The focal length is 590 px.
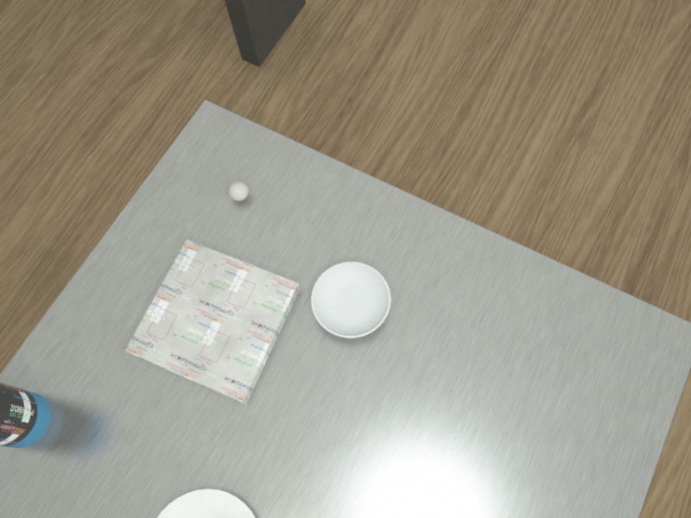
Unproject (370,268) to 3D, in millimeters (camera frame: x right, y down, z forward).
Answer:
(42, 17, 993)

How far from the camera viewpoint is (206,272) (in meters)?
1.002

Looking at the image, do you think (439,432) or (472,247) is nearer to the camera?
(439,432)

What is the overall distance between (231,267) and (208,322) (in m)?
0.102

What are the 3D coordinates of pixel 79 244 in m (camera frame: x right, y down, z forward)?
(-0.840, -0.045, 1.860)

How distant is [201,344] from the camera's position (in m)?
0.957

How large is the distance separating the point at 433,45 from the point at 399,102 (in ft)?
0.890

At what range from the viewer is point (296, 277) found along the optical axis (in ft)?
3.358

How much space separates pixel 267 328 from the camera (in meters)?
0.962

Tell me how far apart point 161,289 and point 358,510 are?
47.7 centimetres

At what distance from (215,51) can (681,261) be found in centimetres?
169.6

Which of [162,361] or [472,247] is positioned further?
[472,247]

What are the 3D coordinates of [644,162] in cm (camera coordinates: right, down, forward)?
(96.1, -30.9, 188.9)

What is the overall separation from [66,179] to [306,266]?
1.285m

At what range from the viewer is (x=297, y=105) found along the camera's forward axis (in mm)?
2020

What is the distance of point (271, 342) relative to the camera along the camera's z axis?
3.149 ft

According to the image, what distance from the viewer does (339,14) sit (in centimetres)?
216.0

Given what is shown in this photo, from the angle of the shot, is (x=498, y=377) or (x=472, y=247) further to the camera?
(x=472, y=247)

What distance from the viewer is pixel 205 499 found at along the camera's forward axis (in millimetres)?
887

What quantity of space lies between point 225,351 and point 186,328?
78 millimetres

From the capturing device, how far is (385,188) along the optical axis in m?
1.080
